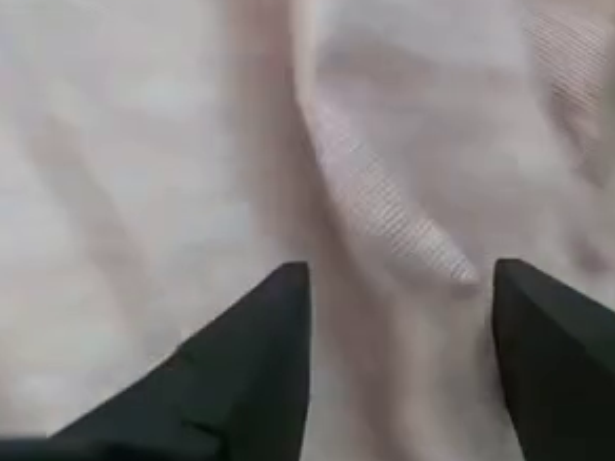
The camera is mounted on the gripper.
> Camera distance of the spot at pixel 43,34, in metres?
Approximately 0.237 metres.
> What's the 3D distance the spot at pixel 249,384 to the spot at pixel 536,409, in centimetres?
~4.9 centimetres
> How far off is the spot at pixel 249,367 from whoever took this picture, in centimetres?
Looks like 6.9 centimetres.
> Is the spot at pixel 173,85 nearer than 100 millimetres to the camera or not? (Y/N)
N.
